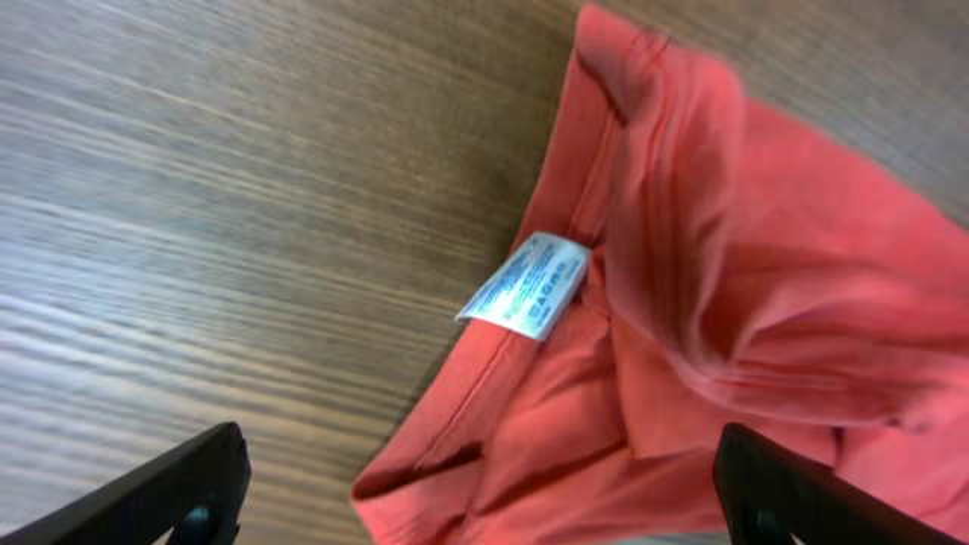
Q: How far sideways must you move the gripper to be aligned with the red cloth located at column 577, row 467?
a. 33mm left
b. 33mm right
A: b
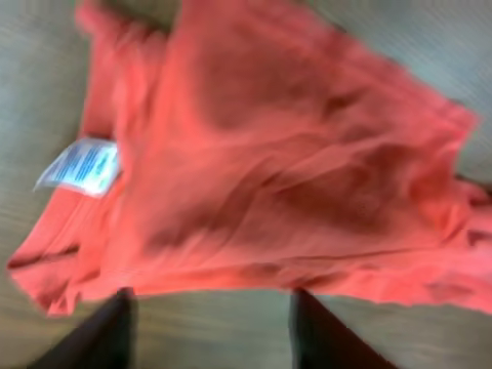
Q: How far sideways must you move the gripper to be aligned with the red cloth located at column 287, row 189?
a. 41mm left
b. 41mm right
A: b
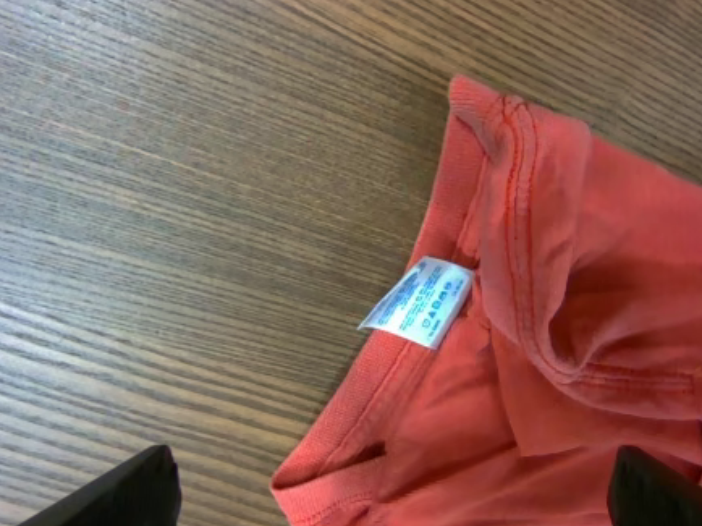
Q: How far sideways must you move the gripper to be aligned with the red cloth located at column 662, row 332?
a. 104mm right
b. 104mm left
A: a
